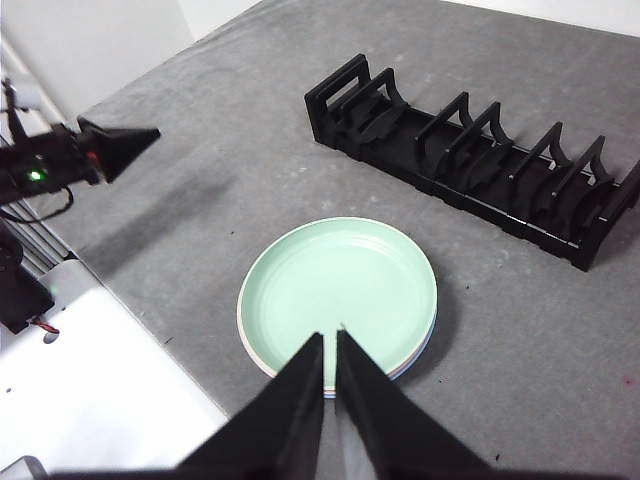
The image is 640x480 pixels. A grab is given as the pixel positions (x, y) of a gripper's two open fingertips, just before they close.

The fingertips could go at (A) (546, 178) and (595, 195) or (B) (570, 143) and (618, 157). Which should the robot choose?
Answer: A

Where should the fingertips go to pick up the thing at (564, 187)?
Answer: [[554, 182], [587, 189]]

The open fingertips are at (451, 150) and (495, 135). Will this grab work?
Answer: No

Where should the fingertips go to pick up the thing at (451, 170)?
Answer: [[445, 143], [482, 162]]

